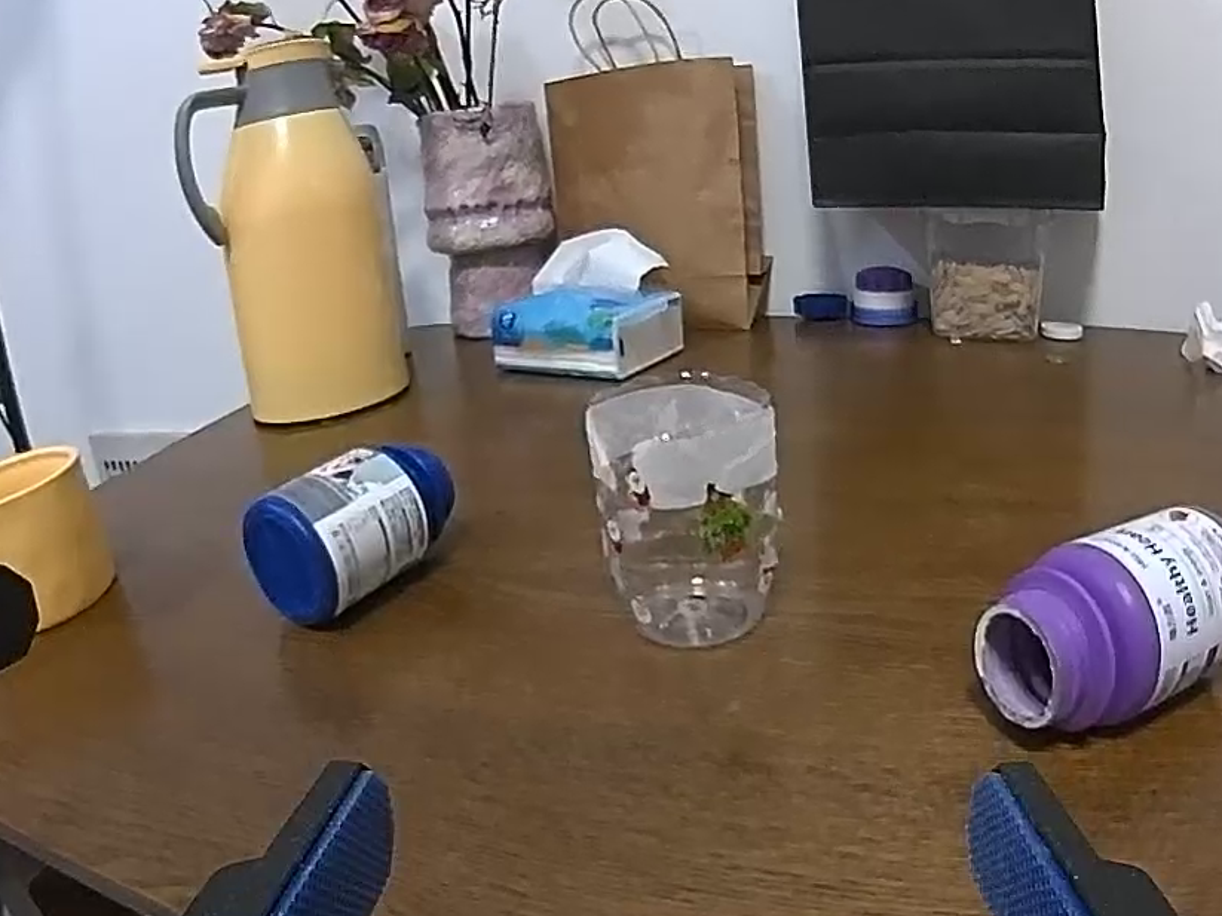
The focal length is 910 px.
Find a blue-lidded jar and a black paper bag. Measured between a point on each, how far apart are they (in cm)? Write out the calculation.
Blue-lidded jar: pixel (361, 517), depth ≈ 38.0 cm
Black paper bag: pixel (946, 15), depth ≈ 63.0 cm
Difference across the image ≈ 53.7 cm
Depth difference = 63.0 - 38.0 = 25.0 cm
Total distance = √(difference across the image² + depth difference²) = √(53.7² + 25.0²) = 59.2 cm
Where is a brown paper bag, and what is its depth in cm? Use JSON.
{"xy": [649, 143], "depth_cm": 81.7}
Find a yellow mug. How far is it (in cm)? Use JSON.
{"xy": [30, 517], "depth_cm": 38.2}
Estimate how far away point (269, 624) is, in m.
0.395
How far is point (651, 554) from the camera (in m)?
0.335
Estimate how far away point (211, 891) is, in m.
0.081
